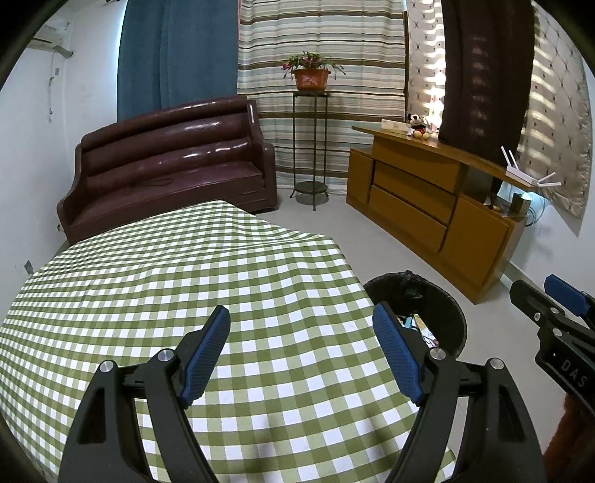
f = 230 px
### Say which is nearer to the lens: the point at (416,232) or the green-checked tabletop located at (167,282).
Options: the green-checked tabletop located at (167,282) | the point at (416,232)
the green-checked tabletop located at (167,282)

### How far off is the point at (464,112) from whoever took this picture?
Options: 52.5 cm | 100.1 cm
100.1 cm

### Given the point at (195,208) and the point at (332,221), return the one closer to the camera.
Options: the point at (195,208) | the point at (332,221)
the point at (195,208)

